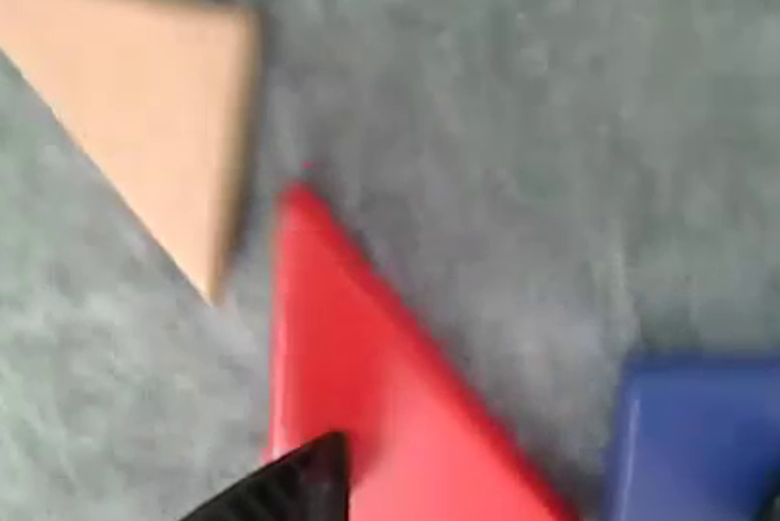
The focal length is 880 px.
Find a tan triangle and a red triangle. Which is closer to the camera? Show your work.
Tan triangle: pixel (142, 80), depth ≈ 9.7 cm
Red triangle: pixel (395, 442), depth ≈ 12.1 cm
Depths: 9.7 < 12.1
Answer: tan triangle
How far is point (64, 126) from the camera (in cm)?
10.8
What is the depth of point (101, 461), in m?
0.131
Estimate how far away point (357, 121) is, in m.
0.106
